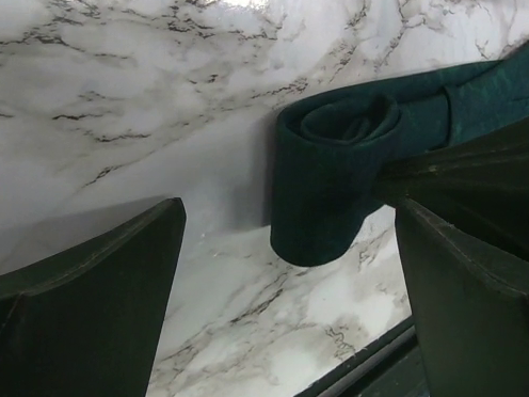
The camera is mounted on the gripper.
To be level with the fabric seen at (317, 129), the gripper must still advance 4.3 cm.
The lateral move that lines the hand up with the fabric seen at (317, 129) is 1.2 cm right.
